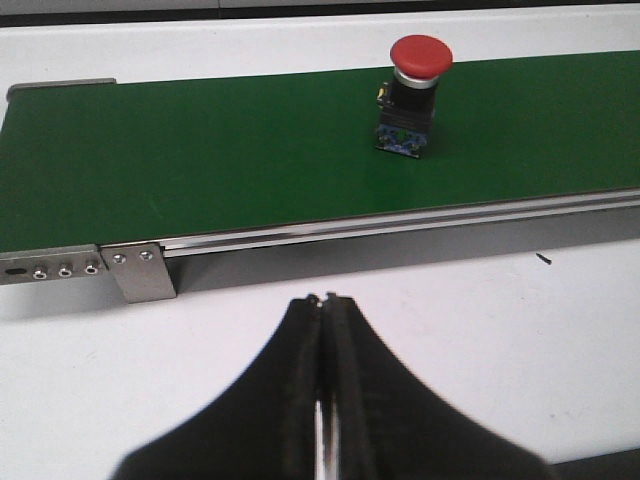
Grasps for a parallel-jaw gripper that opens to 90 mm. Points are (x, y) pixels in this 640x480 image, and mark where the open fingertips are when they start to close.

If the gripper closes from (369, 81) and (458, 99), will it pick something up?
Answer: Yes

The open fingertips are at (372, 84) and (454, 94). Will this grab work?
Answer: Yes

